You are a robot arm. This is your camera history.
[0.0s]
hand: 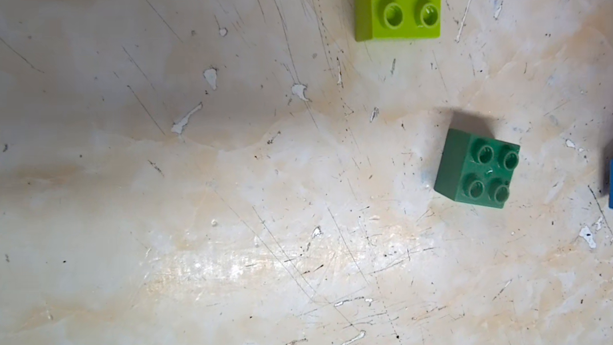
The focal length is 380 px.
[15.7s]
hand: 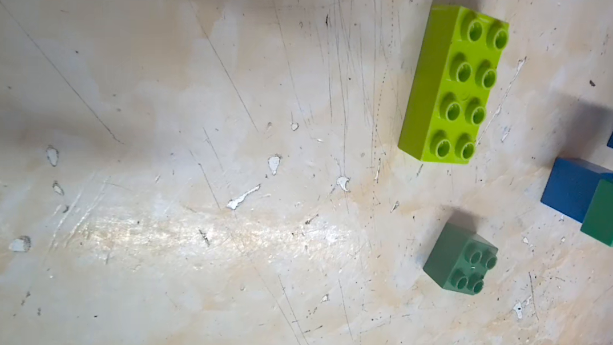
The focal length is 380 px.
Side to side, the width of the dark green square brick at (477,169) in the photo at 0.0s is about 3.6 centimetres.
